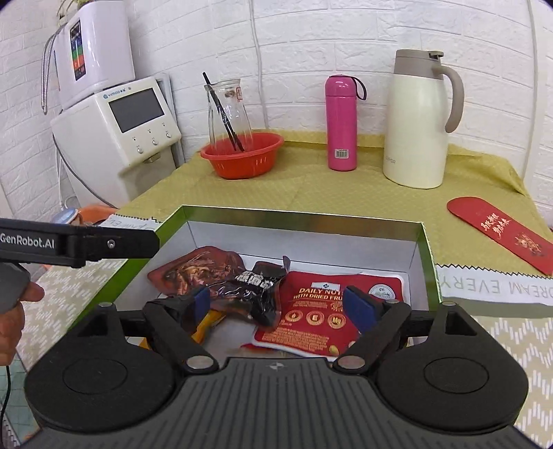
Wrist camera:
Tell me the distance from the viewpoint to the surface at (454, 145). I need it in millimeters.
roughly 452 millimetres

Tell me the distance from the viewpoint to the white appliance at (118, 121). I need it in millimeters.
roughly 515 millimetres

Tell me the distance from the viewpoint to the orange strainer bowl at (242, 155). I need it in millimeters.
roughly 475 millimetres

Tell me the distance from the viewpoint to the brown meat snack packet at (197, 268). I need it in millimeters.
roughly 267 millimetres

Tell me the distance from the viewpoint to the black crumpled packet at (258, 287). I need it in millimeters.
roughly 229 millimetres

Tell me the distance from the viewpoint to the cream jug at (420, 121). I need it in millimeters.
roughly 371 millimetres

